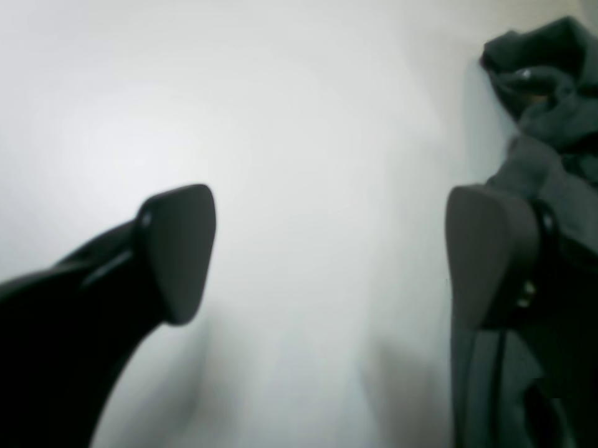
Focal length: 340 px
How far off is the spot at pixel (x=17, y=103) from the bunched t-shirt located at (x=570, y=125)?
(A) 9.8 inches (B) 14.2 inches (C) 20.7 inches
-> B
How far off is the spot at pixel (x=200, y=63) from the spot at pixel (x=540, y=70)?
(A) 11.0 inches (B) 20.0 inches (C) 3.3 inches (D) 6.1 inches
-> A
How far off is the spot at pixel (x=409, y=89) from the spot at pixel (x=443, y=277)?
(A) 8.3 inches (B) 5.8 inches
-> B
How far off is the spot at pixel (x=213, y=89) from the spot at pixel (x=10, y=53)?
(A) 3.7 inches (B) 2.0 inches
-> A
